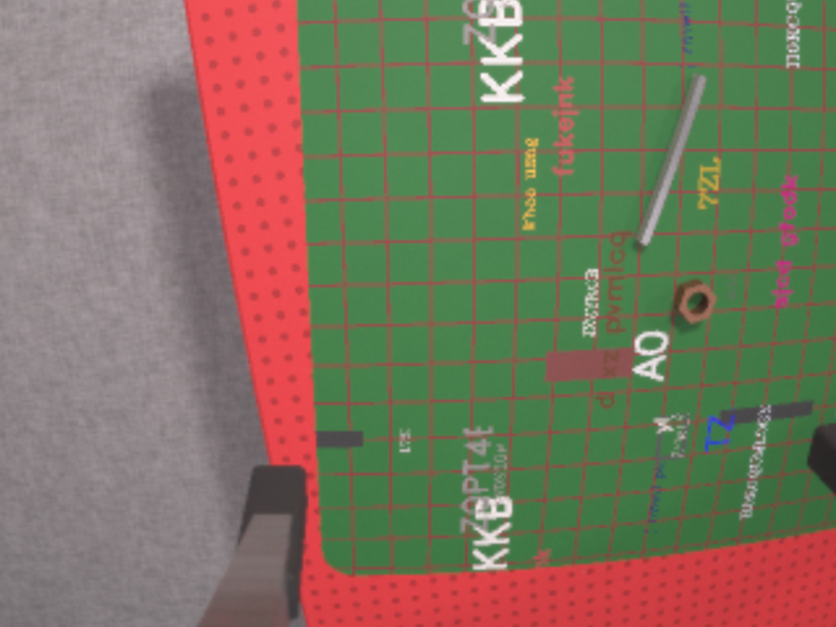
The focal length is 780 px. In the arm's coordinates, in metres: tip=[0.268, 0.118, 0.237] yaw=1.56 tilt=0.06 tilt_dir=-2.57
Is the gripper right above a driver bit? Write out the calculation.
Driver bit: at (672, 160)
Spot straight below the gripper: (448, 206)
Error right in the picture: about 0.094 m
Error up in the picture: about 0.019 m
Picture right, in the arm's axes = (cos(yaw), sin(yaw)) = (cos(1.56), sin(1.56)) = (0.011, 1.000)
Picture up, in the arm's axes = (-sin(yaw), cos(yaw)) = (-1.000, 0.011)
Move = error right * picture right + error up * picture up = 0.094 * (0.011, 1.000) + 0.019 * (-1.000, 0.011) = (-0.018, 0.094) m
Goal = tip + move = (0.268, 0.118) + (-0.018, 0.094) = (0.250, 0.212) m
Length of the move = sqrt((-0.018)^2 + 0.094^2) = 0.096 m
Lined up (within 0.02 m)? 0.096 >= 0.02, so no
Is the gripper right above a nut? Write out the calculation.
Nut: at (701, 306)
Spot straight below the gripper: (448, 206)
Error right in the picture: about 0.113 m
Error up in the picture: about -0.045 m
Picture right, in the arm's axes = (cos(yaw), sin(yaw)) = (cos(1.56), sin(1.56)) = (0.011, 1.000)
Picture up, in the arm's axes = (-sin(yaw), cos(yaw)) = (-1.000, 0.011)
Move = error right * picture right + error up * picture up = 0.113 * (0.011, 1.000) + (-0.045) * (-1.000, 0.011) = (0.046, 0.113) m
Goal = tip + move = (0.268, 0.118) + (0.046, 0.113) = (0.314, 0.231) m
Length of the move = sqrt(0.046^2 + 0.113^2) = 0.122 m
Lined up (within 0.02 m)? 0.122 >= 0.02, so no
